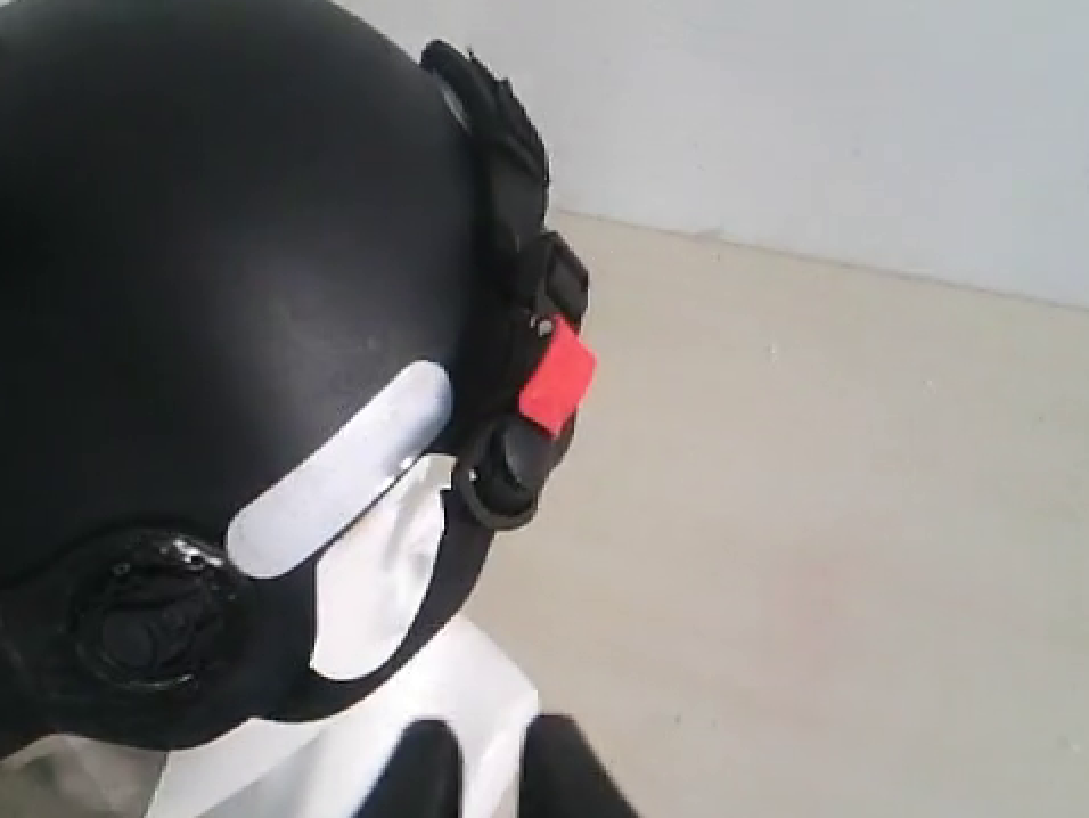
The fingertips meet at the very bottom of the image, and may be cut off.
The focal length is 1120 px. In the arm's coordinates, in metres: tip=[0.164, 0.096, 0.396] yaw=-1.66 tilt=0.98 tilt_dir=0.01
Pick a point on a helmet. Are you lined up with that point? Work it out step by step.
Helmet: pixel (149, 276)
Spot straight below the gripper: below the image
Error right in the image ≈ -0.084 m
Error up in the image ≈ 0.139 m
Image right, in the arm's axes = (cos(yaw), sin(yaw)) = (cos(-1.66), sin(-1.66)) = (-0.089, -0.996)
Image up, in the arm's axes = (-sin(yaw), cos(yaw)) = (0.996, -0.089)
Move = error right × image right + error up × image up = -0.084 × (-0.089, -0.996) + 0.139 × (0.996, -0.089) = (0.146, 0.071) m
Target = tip + move = (0.164, 0.096) + (0.146, 0.071) = (0.310, 0.167) m
Distance to move = √(0.146² + 0.071²) = 0.162 m
Lined up (within 0.02 m)? 0.162 ≥ 0.02, so no
